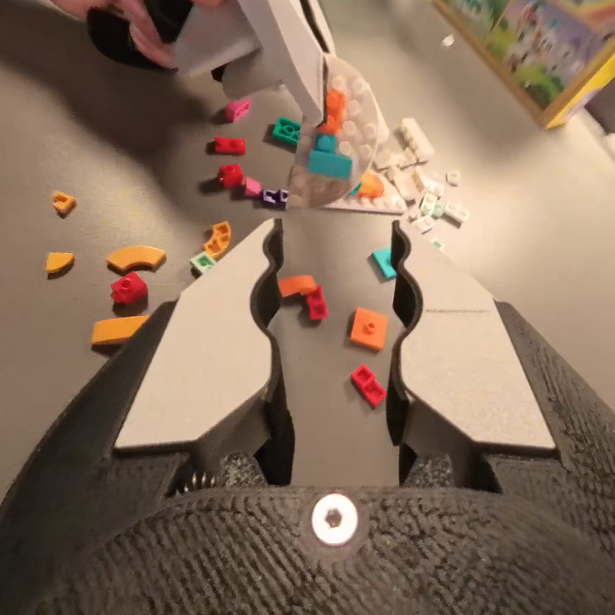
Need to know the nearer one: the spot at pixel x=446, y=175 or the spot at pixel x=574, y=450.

the spot at pixel x=574, y=450

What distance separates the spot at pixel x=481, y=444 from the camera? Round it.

about 0.06m

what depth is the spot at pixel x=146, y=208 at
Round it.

about 0.18m

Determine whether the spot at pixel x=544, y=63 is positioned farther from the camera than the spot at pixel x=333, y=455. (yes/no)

yes

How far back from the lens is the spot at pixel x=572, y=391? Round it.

about 0.07m

